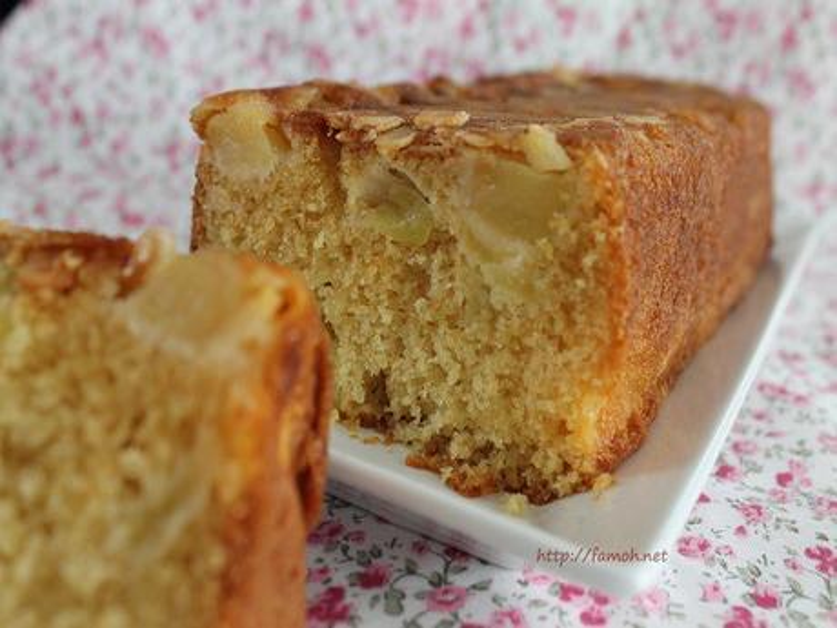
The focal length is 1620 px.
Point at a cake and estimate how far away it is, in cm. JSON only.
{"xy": [497, 250], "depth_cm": 37.1}
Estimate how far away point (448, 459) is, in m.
0.387
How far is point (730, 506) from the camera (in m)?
0.410
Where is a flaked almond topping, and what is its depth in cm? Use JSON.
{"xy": [543, 150], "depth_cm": 35.8}
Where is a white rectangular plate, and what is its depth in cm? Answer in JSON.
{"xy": [639, 479], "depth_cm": 37.6}
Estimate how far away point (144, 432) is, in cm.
31.3
